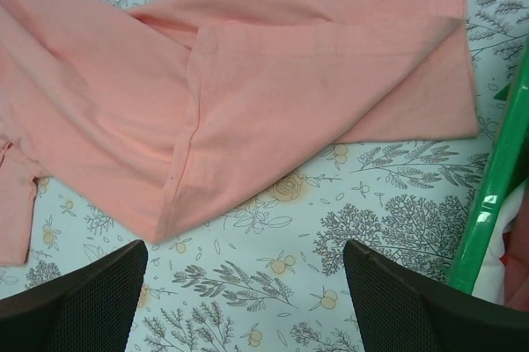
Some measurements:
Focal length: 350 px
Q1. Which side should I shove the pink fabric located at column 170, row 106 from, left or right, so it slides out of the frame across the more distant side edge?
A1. Left

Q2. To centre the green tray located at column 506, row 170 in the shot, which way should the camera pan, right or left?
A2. Right

